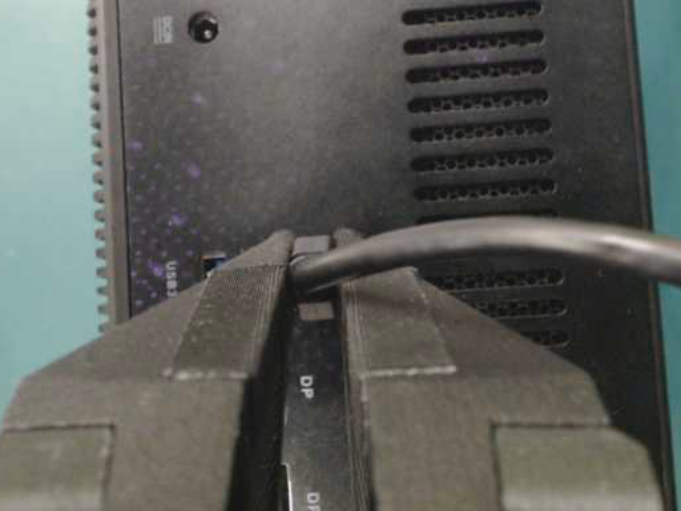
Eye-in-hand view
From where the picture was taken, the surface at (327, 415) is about 18 cm away.
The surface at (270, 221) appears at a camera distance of 18 cm.
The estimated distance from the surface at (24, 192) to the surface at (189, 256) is 21 cm.
